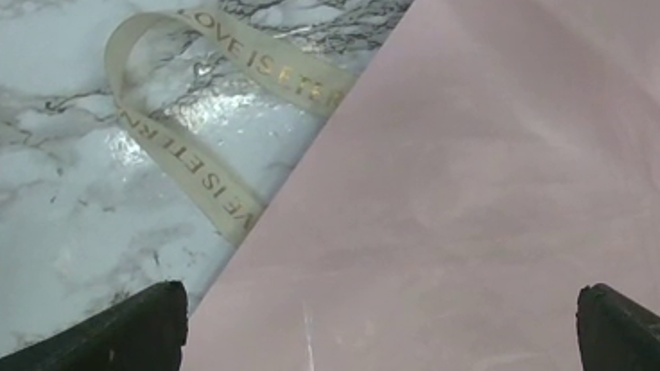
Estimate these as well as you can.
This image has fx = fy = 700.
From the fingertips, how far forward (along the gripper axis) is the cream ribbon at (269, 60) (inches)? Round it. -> about 7 inches
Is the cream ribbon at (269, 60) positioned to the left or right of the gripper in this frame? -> left
